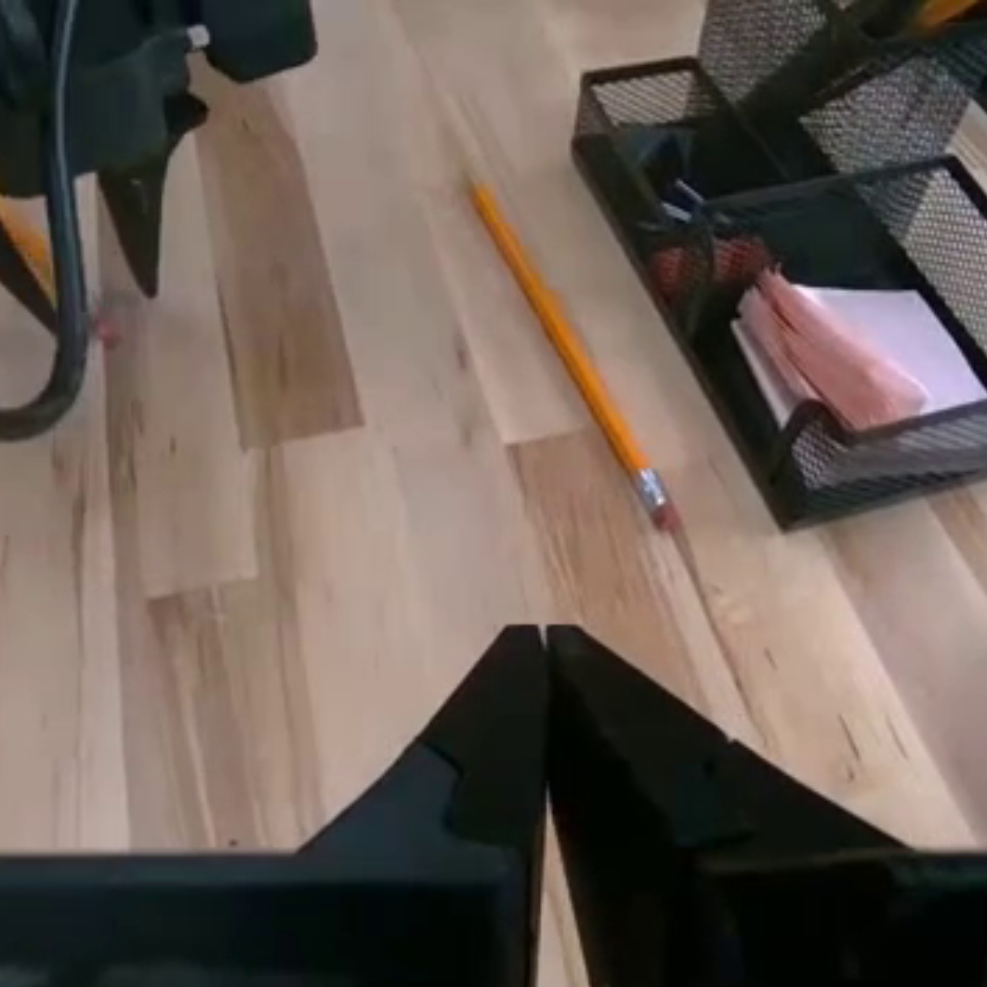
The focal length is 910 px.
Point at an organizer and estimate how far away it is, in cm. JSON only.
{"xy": [888, 227], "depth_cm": 33.9}
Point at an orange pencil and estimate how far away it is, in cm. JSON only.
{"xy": [559, 333], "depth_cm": 33.2}
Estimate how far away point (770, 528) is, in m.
0.294
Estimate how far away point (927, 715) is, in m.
0.261
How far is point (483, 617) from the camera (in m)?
0.274
